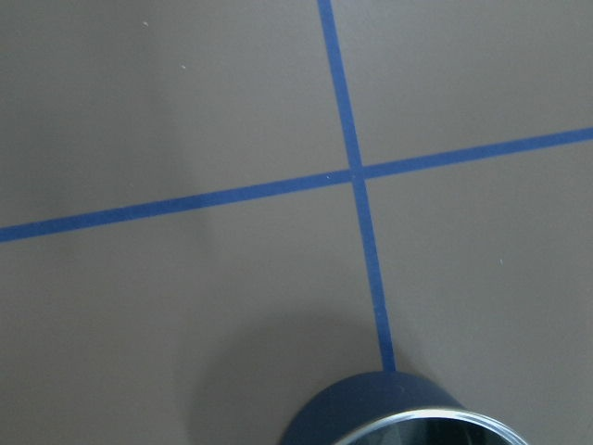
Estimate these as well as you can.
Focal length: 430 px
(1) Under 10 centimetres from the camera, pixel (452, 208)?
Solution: no
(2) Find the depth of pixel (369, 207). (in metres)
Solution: roughly 0.327 metres
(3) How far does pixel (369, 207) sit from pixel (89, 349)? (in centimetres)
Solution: roughly 22.7 centimetres
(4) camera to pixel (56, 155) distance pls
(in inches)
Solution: roughly 11.9 inches
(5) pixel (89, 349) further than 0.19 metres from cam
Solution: yes
